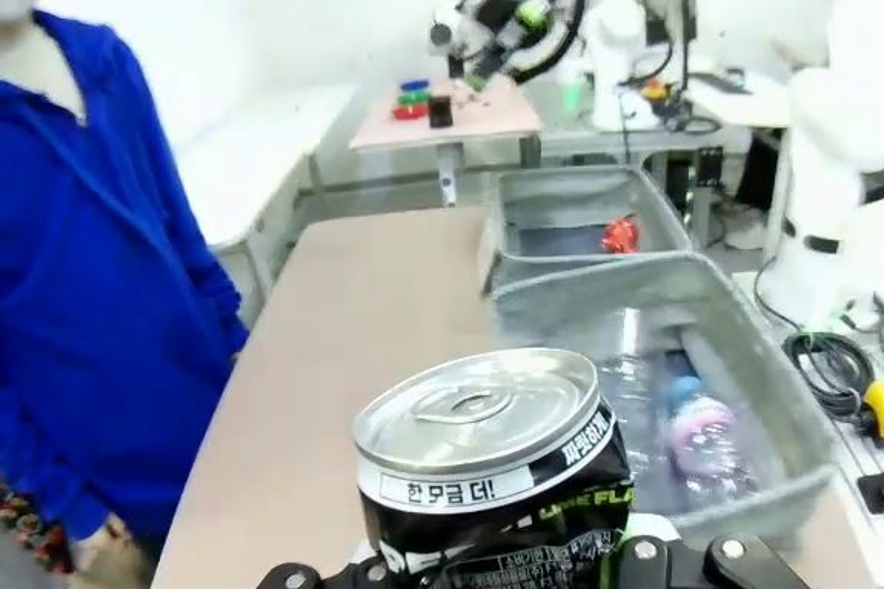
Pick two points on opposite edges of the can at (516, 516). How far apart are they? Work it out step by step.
Real span: about 5.3 cm
Edges: (371, 543), (631, 495)
Apparent span = sqrt((631 - 371)^2 + (543 - 495)^2) = 264 px
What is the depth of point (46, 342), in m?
0.48
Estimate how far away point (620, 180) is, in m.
0.81
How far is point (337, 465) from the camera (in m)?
0.49
